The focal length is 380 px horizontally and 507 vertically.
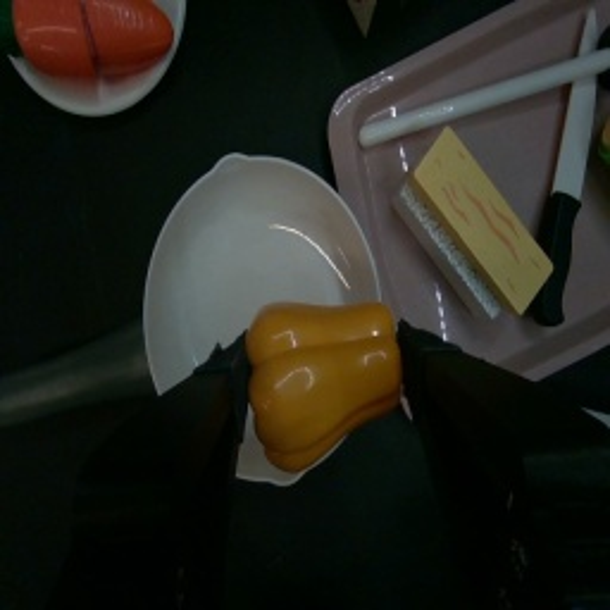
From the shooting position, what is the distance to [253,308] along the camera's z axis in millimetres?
210

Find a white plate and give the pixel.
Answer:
(227, 251)

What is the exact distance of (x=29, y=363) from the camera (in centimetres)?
20.8
